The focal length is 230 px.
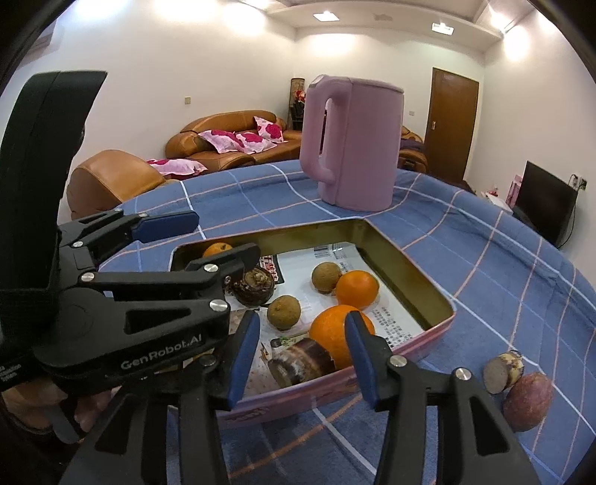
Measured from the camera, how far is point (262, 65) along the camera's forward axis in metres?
2.72

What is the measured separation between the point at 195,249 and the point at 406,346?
186 mm

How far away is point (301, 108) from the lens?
3410 millimetres

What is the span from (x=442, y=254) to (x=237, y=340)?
0.28 m

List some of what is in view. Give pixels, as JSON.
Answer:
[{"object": "cut stub", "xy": [501, 372]}, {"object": "blue checked tablecloth", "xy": [503, 261]}, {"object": "purple passion fruit", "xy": [528, 401]}]

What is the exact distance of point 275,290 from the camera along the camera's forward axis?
8.37 inches

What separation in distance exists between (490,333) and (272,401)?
22.0 cm

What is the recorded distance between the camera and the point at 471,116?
2563mm

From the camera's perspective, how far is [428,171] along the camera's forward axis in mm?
3530

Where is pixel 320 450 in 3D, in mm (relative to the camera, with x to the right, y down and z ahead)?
(12, 119, 103)

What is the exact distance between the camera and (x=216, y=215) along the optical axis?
12.53 inches

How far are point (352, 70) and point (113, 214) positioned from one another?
4.54 m

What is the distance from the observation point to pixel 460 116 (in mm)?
2677

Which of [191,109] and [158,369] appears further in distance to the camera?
[191,109]

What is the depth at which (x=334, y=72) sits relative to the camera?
3.17 metres

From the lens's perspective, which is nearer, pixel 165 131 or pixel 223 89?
pixel 165 131

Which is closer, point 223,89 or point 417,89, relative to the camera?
point 223,89

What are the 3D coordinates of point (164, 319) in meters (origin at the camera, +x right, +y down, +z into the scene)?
(-0.050, 0.023, 0.072)
